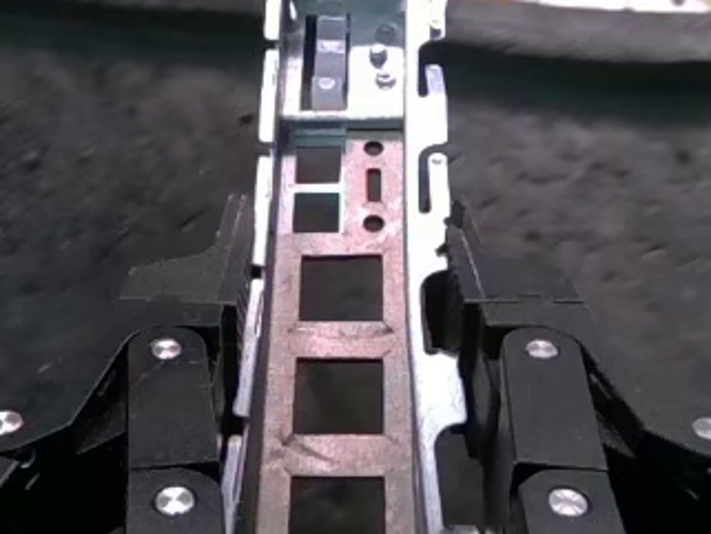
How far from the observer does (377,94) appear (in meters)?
0.177

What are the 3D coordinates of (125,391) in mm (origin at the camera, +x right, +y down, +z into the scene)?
(-27, 15, 114)

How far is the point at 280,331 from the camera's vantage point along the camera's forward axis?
0.499 ft

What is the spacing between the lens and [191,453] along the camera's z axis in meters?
0.097

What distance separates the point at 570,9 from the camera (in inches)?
10.34

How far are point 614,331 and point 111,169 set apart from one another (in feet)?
0.384

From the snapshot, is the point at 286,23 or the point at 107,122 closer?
the point at 286,23

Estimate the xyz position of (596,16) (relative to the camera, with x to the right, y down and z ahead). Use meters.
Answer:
(0.065, -0.068, 0.264)

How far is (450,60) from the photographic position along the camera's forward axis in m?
0.252

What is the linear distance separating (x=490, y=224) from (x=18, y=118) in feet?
0.360

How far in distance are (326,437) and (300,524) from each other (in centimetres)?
1.3

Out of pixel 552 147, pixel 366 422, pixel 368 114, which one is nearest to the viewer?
pixel 366 422

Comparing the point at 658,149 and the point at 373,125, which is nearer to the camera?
the point at 373,125

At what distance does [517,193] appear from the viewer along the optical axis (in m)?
0.235

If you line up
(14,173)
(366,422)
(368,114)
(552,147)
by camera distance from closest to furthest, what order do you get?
(366,422), (368,114), (14,173), (552,147)

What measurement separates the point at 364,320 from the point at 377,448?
23mm

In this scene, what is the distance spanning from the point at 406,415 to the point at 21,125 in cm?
11.5

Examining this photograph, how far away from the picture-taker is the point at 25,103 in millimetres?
209

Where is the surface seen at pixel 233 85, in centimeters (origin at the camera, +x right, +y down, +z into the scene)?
(-3.0, -4.4, 22.9)

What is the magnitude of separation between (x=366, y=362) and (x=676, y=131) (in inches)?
5.85

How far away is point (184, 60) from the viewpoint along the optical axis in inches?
9.00

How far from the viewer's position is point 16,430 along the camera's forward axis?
0.330ft

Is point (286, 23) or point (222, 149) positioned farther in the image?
point (222, 149)
